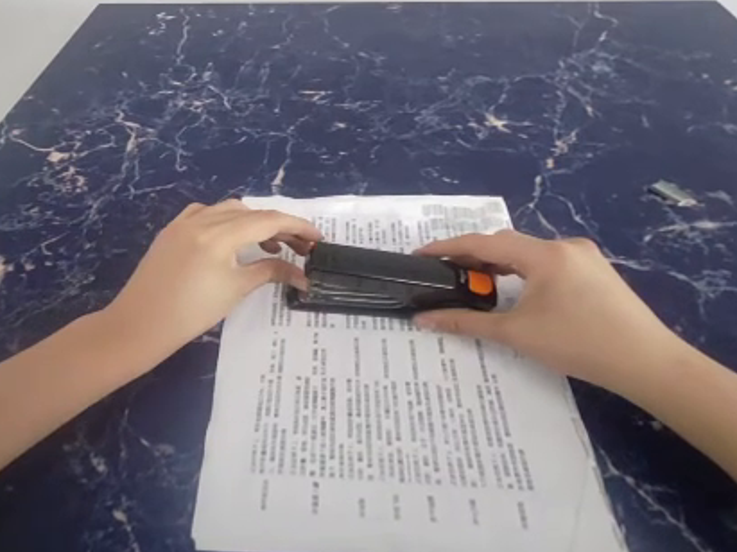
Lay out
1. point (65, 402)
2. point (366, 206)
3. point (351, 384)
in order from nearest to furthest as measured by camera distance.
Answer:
point (65, 402) → point (351, 384) → point (366, 206)

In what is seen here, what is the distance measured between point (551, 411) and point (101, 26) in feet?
2.333

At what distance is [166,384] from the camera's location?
1.162 ft

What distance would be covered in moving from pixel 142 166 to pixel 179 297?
222 mm

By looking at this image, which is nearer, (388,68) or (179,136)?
(179,136)

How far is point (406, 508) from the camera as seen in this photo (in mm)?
331

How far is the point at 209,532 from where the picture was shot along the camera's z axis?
0.318 m

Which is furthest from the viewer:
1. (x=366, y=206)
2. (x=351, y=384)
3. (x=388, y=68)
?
(x=388, y=68)

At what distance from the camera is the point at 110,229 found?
1.376 feet

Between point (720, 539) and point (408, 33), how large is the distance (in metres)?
0.610

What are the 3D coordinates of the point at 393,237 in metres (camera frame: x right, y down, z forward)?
(0.017, -0.040, 0.434)

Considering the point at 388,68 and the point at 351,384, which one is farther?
the point at 388,68

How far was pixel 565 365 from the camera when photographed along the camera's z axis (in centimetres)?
33.9

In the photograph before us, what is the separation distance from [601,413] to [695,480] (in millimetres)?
53

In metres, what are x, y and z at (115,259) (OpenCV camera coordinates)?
(-0.193, -0.015, 0.405)

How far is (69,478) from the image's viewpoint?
326mm

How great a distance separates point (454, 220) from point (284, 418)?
0.729 feet

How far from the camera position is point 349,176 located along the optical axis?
46.9 centimetres

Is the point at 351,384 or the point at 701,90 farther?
the point at 701,90

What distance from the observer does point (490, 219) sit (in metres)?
0.451

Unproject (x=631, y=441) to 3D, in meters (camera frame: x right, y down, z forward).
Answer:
(0.138, 0.113, 0.368)

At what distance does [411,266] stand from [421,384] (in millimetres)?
95

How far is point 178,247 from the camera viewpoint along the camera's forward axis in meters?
0.315
